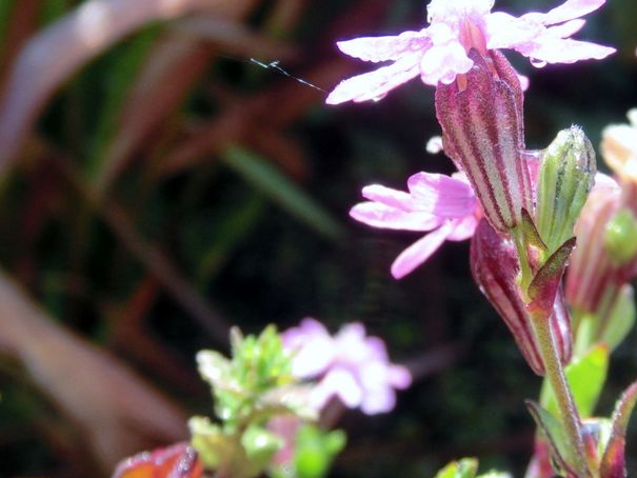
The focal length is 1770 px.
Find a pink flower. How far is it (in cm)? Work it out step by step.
Position in the image: (466, 36)
Endpoints: (325, 99), (603, 2)
Apparent size = √((603 − 325)² + (99 − 2)²) = 294 px
True size ≈ 2.2 cm
Depth = focal length × true size ÷ apparent size = 1770 × 2.2 ÷ 294 = 13.2 cm
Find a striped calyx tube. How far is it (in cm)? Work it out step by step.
Position in the image: (489, 137)
Endpoints: (471, 51), (508, 233)
Apparent size = √((508 − 471)² + (233 − 51)²) = 186 px
True size ≈ 1.4 cm
Depth = focal length × true size ÷ apparent size = 1770 × 1.4 ÷ 186 = 13.3 cm
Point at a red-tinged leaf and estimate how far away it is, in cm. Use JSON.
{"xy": [103, 35], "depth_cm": 30.2}
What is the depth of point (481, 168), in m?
0.13
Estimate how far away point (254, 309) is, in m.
0.38
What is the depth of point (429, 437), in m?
0.36
